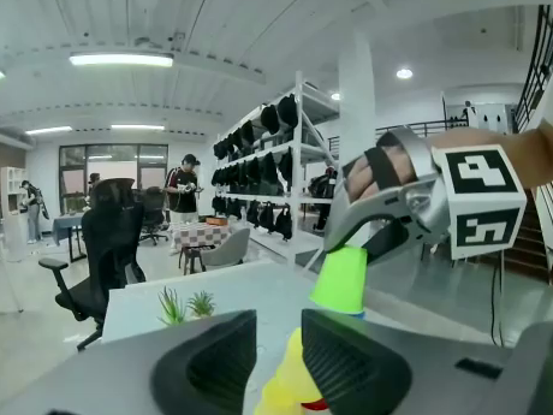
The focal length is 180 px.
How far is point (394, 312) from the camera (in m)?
1.277
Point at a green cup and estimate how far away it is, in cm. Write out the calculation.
Pixel: (339, 290)
Edge pixels: (318, 275), (365, 282)
Span in the image = sqrt((365 - 318)^2 + (282 - 275)^2) = 48 px
Physical span: about 5.6 cm
Distance = focal length * physical span / span in the image = 180 * 5.6 / 48 = 21.0 cm
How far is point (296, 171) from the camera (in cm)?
125.9
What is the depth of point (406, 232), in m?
0.173
